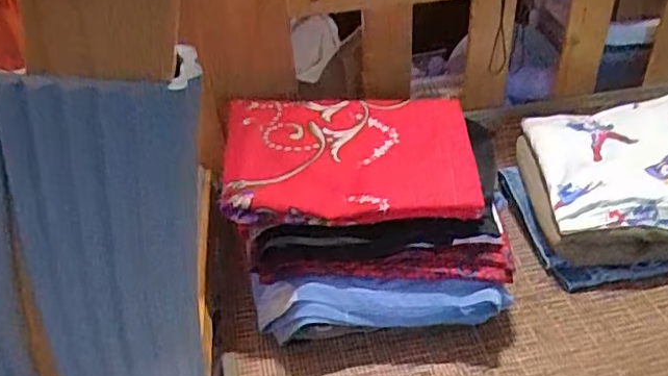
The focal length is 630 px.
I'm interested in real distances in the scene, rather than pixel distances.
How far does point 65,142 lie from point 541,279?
57.0 centimetres

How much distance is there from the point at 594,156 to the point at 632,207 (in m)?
0.091

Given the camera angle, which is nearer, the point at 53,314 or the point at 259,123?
the point at 53,314

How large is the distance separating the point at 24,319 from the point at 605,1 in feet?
2.552

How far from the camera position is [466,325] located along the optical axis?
621 millimetres

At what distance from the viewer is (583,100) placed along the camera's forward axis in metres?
0.842

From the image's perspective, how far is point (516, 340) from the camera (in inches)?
24.58

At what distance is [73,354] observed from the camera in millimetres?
321

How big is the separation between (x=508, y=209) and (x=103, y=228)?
0.575m

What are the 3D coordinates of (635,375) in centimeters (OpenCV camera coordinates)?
(29.0, 18.0, 58.7)

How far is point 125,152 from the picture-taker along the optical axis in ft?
0.835

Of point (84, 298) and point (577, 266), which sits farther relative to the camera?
point (577, 266)

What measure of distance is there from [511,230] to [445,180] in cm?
16.7

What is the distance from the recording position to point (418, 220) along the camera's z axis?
1.931 feet

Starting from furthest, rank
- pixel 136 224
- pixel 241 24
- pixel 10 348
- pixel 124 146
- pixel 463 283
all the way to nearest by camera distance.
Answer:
pixel 241 24 → pixel 463 283 → pixel 10 348 → pixel 136 224 → pixel 124 146

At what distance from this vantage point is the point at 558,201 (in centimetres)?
67.4

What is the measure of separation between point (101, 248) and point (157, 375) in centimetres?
9.1

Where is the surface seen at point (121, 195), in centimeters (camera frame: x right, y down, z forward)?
(-9.0, 0.3, 26.9)

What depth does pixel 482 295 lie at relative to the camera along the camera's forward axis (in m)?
0.594

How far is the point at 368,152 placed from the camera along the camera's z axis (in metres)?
0.640

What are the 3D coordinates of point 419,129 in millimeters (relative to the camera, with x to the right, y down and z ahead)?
(91, -61, 658)

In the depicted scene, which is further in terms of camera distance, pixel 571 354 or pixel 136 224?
pixel 571 354

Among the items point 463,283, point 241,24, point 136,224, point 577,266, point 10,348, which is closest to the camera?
point 136,224
